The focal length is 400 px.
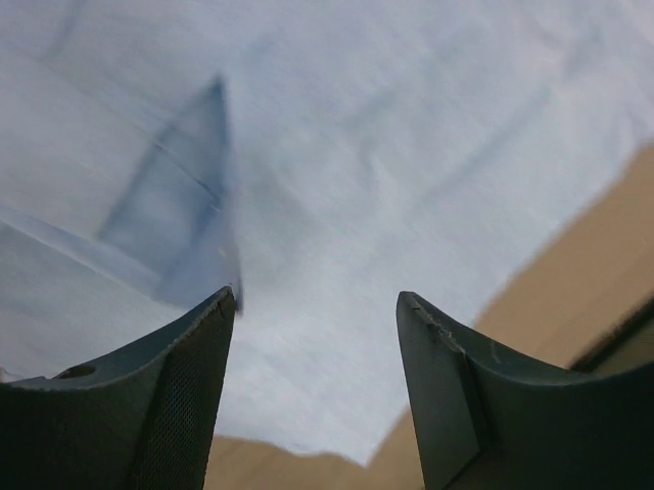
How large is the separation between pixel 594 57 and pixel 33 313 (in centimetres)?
32.5

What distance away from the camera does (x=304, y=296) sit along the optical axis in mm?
229

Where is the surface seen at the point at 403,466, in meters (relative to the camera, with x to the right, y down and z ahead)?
(0.058, 0.170, 0.309)

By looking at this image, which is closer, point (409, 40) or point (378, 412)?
point (409, 40)

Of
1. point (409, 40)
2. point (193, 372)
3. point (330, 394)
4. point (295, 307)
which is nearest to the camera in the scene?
point (193, 372)

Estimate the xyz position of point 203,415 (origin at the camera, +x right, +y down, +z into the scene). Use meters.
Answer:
(-0.034, 0.046, 0.110)

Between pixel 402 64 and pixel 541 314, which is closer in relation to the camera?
pixel 402 64

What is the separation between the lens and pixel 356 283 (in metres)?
0.236

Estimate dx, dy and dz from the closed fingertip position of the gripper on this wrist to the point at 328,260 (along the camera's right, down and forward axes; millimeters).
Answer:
(4, -11, 76)

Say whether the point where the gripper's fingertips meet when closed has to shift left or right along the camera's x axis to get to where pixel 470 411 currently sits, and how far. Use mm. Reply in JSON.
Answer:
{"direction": "right", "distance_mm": 32}

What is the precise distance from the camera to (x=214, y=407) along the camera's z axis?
122 millimetres

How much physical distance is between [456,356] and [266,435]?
20.6 cm

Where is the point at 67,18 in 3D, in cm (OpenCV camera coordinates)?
(-10.2, -9.0, 15.6)

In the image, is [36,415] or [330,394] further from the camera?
[330,394]

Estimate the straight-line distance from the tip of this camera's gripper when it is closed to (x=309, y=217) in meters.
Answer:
0.072

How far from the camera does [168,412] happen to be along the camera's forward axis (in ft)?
0.273

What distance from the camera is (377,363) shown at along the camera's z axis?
0.861 ft

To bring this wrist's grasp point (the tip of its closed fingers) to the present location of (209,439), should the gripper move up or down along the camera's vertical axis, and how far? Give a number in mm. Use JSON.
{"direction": "down", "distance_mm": 38}

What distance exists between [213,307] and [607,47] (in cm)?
25.3

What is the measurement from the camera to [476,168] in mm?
226

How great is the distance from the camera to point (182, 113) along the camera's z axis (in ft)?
0.586

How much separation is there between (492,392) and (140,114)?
17.4 cm

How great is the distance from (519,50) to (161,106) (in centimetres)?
18.0

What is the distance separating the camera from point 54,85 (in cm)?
16.2

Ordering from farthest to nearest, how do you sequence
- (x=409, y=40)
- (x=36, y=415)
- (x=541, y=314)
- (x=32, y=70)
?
(x=541, y=314) → (x=409, y=40) → (x=32, y=70) → (x=36, y=415)

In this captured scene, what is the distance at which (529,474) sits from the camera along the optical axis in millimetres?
63

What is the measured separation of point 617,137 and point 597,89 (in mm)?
37
